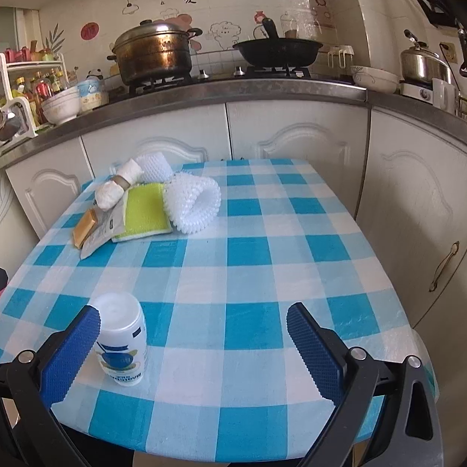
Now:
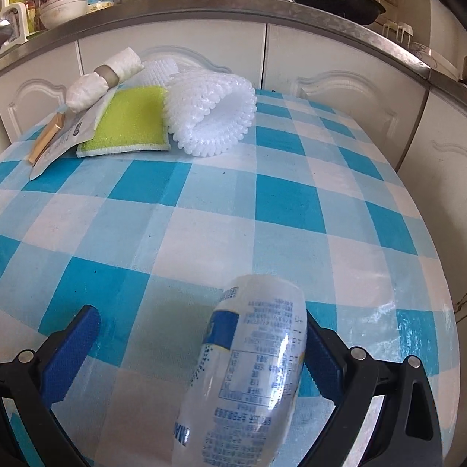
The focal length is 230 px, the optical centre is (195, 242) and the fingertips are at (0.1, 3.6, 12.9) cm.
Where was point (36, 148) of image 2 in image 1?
[78, 235]
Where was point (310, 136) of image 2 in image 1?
[267, 196]
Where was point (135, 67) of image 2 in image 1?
[139, 174]
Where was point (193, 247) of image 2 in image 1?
[194, 287]
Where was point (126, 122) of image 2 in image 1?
[142, 216]
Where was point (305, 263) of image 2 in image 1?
[258, 284]
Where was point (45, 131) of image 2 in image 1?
[81, 223]
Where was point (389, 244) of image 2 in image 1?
[323, 259]
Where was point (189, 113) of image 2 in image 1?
[180, 210]
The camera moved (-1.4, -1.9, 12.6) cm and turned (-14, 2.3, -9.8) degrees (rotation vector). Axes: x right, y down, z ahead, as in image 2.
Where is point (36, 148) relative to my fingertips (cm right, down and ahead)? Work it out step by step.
In image 1: (78, 235)
Lens distortion: too large to triangulate
Depth by eye ≈ 20.5 cm
Right of the camera ≈ -18.7 cm
Down from the camera ≈ -11.1 cm
From the fingertips = (right, down, depth) - fingertips = (-18.7, -11.1, 20.5) - (0.1, 3.6, 12.9) = (-18.8, -14.7, 7.6) cm
If I closed now, would that point be between the fingertips? no
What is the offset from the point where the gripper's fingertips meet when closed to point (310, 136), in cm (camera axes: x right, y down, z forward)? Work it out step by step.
In image 1: (267, 196)
Lens distortion: too large to triangulate
Depth by eye ≈ 25.1 cm
Right of the camera ≈ 15.1 cm
Down from the camera ≈ -14.0 cm
From the fingertips = (right, down, depth) - fingertips = (15.1, -14.0, 25.1) - (0.1, 3.6, 12.9) = (15.0, -17.6, 12.2) cm
If I closed now, would that point be between the fingertips? no
